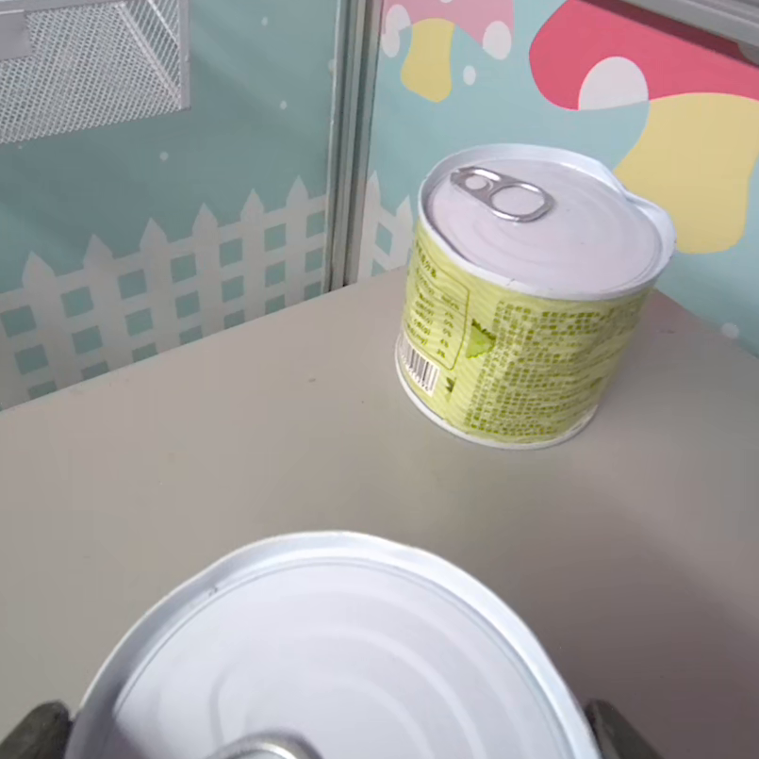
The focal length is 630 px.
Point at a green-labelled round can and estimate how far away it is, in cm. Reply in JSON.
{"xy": [513, 337], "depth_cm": 17.8}
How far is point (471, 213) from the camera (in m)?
0.193
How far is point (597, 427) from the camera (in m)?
0.218
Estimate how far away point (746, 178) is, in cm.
40.9
